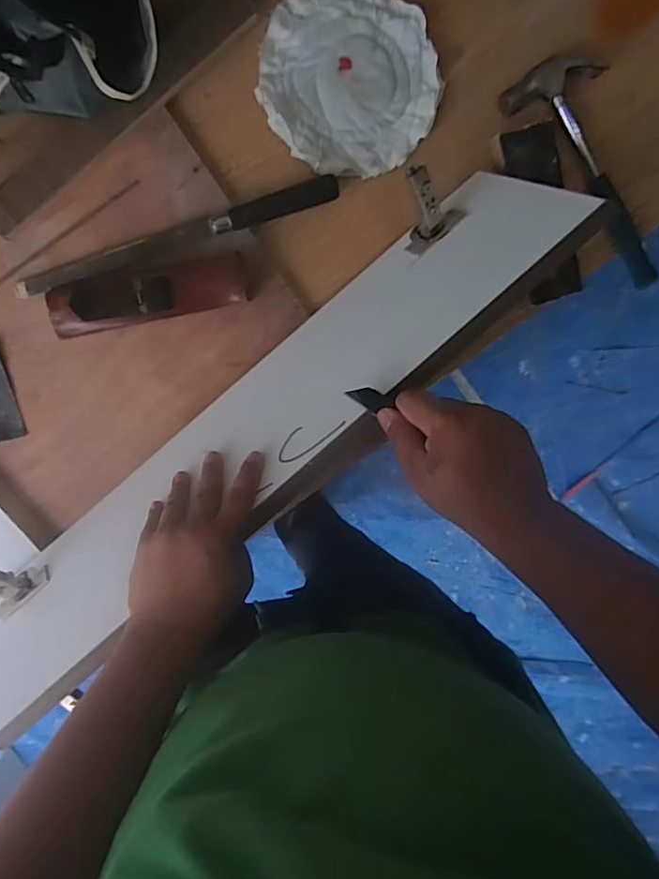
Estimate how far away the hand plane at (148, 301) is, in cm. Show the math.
Endpoints: (48, 315), (251, 274)
True size ≈ 19.7 cm
Apparent size = √((251 - 48)² + (315 - 274)²) = 207 px
Focal length ≈ 560 px
Distance = focal length × true size / apparent size = 560 × 19.7 / 207 = 53.3 cm
